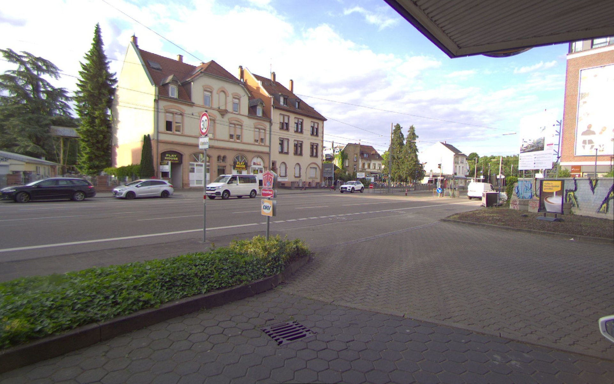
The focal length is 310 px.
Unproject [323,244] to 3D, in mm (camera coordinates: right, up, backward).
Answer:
(380, -1281, -8456)

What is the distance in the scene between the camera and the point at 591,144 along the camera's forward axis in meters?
31.3

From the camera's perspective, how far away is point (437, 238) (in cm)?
903

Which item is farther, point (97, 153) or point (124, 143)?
point (97, 153)

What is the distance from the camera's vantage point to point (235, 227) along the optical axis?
1109 centimetres

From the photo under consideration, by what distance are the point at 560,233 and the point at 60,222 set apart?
52.0 ft

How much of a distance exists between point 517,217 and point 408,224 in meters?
4.14

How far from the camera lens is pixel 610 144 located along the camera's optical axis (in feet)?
99.3

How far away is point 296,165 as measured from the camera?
163ft

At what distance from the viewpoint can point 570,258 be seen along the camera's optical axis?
256 inches

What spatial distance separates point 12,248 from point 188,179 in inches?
1173

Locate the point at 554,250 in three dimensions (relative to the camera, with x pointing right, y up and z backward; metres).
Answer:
(5.63, -1.23, -7.25)

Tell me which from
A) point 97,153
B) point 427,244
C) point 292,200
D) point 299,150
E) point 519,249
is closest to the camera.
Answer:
point 519,249

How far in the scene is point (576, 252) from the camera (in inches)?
275

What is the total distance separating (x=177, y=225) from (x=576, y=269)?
10906 mm

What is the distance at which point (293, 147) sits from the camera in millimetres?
51743

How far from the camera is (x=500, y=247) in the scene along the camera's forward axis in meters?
7.88

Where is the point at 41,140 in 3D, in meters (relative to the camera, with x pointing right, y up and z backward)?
(-50.32, 9.73, -59.07)

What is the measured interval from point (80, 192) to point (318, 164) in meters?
36.4

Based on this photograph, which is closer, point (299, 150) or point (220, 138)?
point (220, 138)

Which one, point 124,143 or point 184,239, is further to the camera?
point 124,143

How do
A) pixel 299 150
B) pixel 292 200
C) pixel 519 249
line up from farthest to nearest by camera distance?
1. pixel 299 150
2. pixel 292 200
3. pixel 519 249

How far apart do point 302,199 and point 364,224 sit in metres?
11.5
